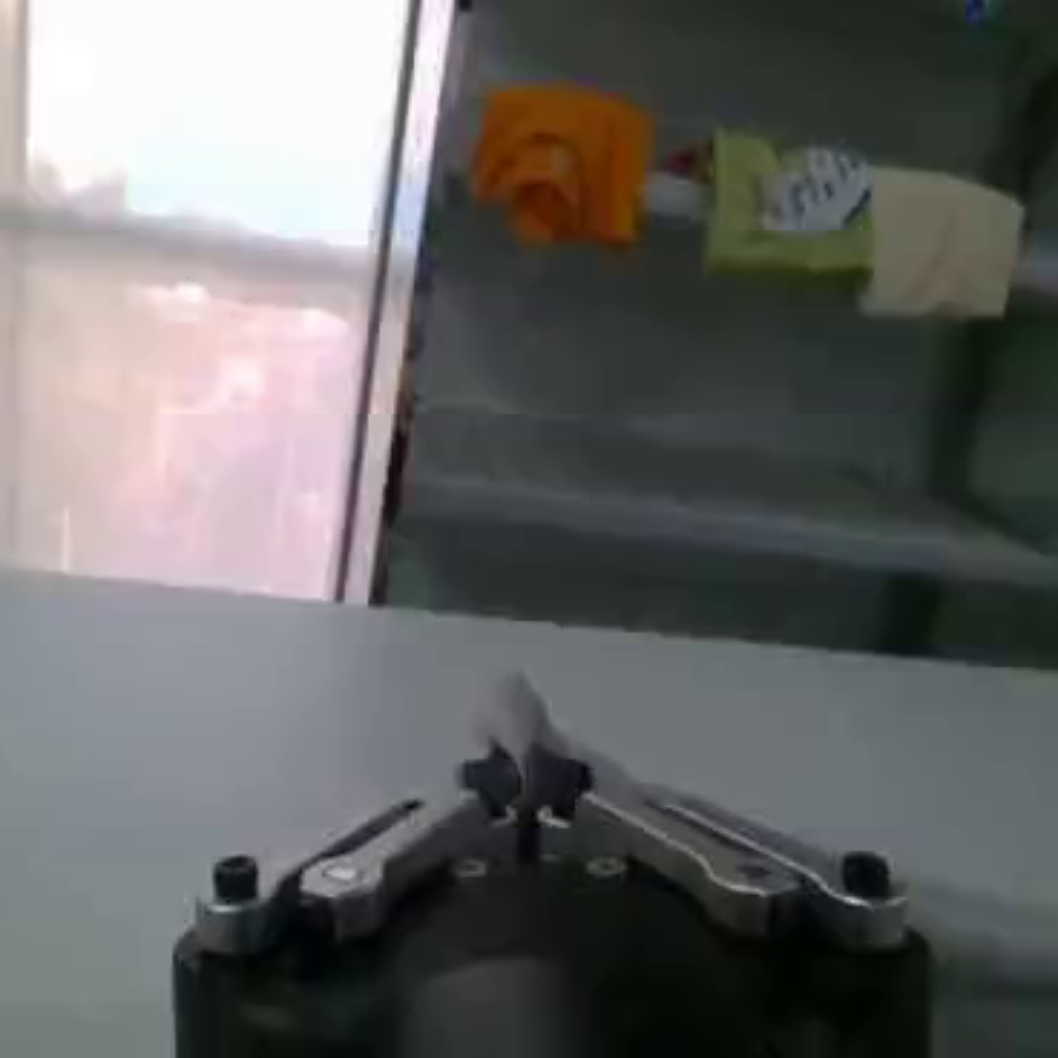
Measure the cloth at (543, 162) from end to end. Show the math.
True span ≈ 17.4 cm
Edge pixels: (478, 152), (642, 179)
Span in the image = √((642 - 478)² + (179 - 152)²) = 166 px
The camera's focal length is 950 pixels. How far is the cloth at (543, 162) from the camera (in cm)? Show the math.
Depth = focal length × true span / span in the image = 950 × 17.4 / 166 = 99.6 cm
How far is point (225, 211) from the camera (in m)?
1.50
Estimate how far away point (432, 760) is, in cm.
38.7
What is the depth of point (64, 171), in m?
1.47
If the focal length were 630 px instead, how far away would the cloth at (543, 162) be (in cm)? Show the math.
Depth = focal length × true span / span in the image = 630 × 17.4 / 166 = 66.0 cm
